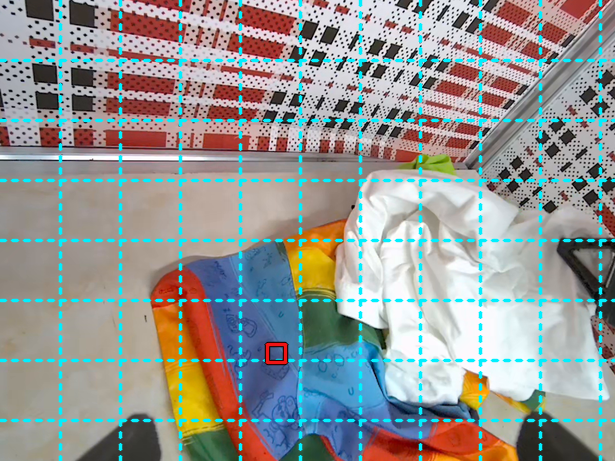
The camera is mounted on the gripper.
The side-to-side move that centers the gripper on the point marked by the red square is 5.1 cm left.
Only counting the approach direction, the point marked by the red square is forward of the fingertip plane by 19.6 cm.
